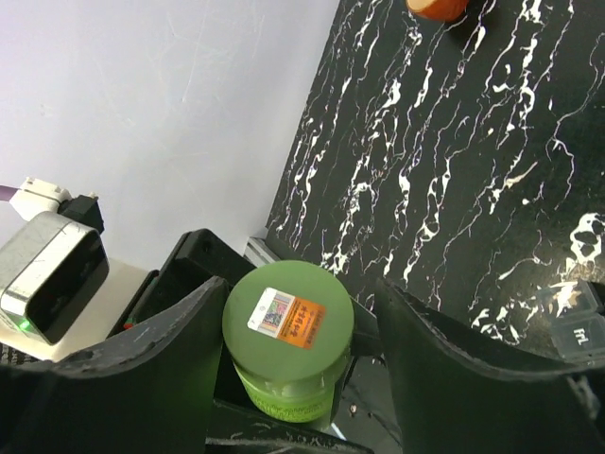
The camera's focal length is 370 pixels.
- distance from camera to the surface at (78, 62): 56 cm
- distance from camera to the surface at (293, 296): 14 cm
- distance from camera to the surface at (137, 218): 68 cm
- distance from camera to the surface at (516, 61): 38 cm
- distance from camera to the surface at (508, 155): 37 cm
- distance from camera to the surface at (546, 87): 35 cm
